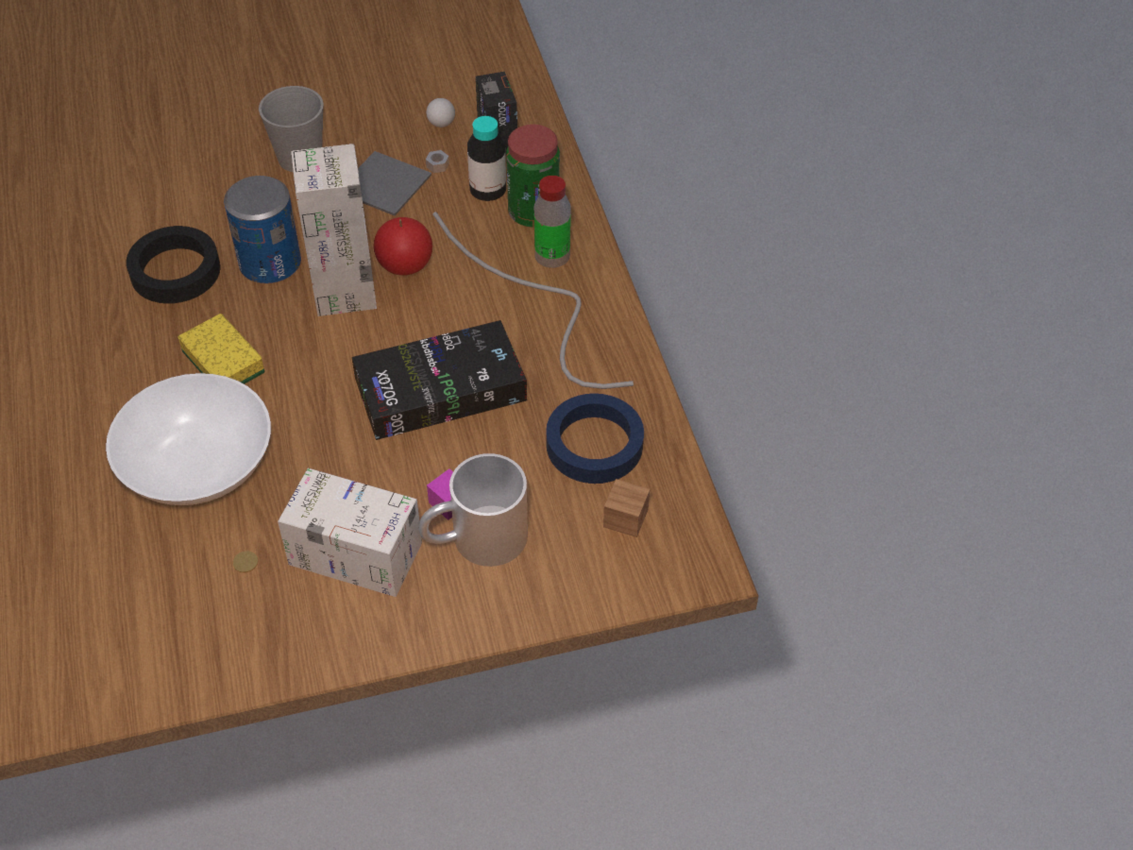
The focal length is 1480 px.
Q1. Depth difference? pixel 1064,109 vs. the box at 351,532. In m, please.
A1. Pixel 1064,109 sits 1.78 metres further back.

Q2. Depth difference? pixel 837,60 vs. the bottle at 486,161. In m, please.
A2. Pixel 837,60 sits 1.52 metres further back.

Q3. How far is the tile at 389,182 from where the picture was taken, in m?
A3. Somewhere near 1.86 metres.

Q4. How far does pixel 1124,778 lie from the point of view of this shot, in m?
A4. Roughly 2.24 metres from the viewpoint.

